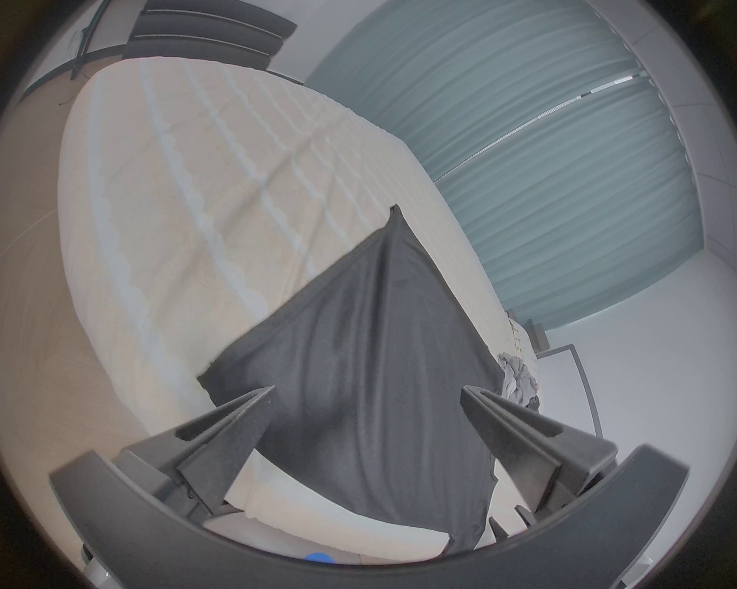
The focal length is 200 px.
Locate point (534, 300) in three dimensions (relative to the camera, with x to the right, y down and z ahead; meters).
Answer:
(1.540, 0.048, 1.495)

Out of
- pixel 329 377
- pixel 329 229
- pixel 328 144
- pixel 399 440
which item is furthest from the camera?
pixel 328 144

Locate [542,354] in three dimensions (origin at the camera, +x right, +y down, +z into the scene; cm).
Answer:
(153.9, 52.9, 135.8)

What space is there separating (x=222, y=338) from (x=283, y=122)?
13.87 inches

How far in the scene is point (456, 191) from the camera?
1355 mm

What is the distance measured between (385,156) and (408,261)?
1.558 ft

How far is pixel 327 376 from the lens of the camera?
162mm

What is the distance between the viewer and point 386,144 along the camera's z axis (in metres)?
0.691

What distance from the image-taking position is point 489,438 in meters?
0.061

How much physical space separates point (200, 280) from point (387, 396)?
0.205 metres

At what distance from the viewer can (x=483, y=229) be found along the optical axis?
140.6 centimetres

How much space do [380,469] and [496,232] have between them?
1719 mm

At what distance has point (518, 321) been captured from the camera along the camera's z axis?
5.487ft

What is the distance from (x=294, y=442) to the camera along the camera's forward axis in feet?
0.392

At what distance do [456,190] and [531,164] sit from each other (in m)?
0.617

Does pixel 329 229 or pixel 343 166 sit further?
pixel 343 166

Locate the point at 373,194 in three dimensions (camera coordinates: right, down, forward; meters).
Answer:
(0.013, -0.206, 0.380)

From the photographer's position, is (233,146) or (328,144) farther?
(328,144)

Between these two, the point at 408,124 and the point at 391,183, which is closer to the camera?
the point at 391,183

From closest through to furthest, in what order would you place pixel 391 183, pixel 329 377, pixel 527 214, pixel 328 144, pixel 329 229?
pixel 329 377 → pixel 329 229 → pixel 328 144 → pixel 391 183 → pixel 527 214

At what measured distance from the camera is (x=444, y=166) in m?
1.301

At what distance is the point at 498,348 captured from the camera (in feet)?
2.349

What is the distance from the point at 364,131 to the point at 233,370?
0.757 metres
